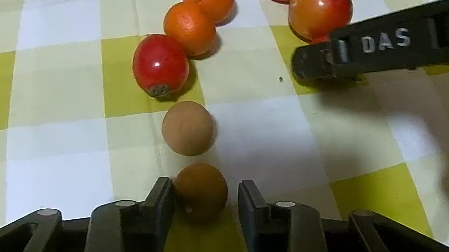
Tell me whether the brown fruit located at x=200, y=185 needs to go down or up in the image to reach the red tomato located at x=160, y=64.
up
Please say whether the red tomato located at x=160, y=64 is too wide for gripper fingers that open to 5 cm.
no
